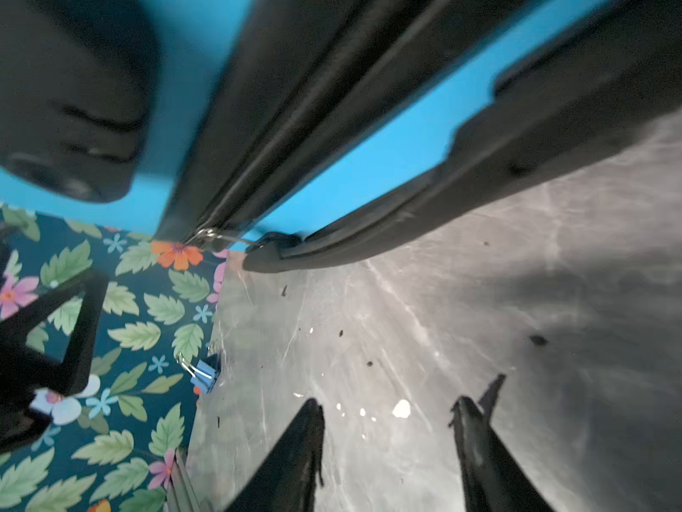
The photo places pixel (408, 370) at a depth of 15.7 cm.
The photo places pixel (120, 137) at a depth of 7.0 cm.
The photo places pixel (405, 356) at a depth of 16.2 cm.
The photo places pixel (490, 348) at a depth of 12.0 cm.
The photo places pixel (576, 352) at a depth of 9.3 cm.
